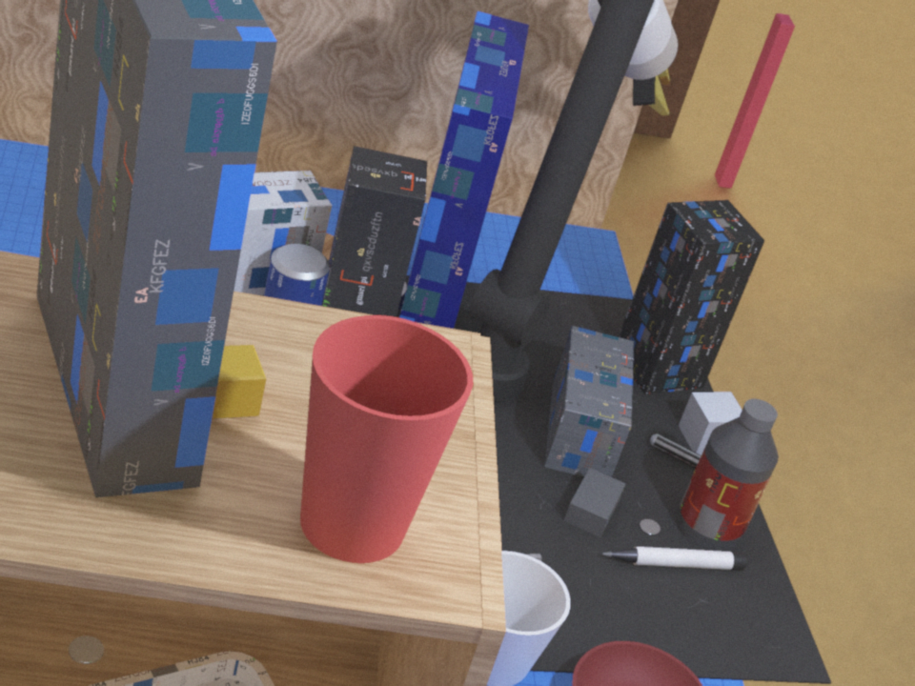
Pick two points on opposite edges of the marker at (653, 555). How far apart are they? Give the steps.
Physical size ~ 13.4 cm
Endpoints: (602, 553), (746, 561)
Size in the image = sqrt((746 - 602)**2 + (561 - 553)**2) = 144 px
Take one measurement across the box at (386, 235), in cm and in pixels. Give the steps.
Physical size ~ 7.0 cm
Endpoints: (337, 225), (414, 242)
Size in the image = sqrt((414 - 337)**2 + (242 - 225)**2) = 79 px
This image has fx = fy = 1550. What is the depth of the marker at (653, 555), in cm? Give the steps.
Depth = focal length * physical size / size in the image = 1550 * 13.4 / 144 = 144.2 cm
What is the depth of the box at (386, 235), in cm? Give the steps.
Depth = focal length * physical size / size in the image = 1550 * 7.0 / 79 = 137.3 cm
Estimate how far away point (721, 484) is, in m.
1.36
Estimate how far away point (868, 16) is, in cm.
472.1
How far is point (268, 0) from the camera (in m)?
1.70
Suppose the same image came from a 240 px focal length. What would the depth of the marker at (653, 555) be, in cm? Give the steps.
Depth = focal length * physical size / size in the image = 240 * 13.4 / 144 = 22.3 cm
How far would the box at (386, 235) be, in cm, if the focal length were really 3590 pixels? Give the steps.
Depth = focal length * physical size / size in the image = 3590 * 7.0 / 79 = 318.1 cm
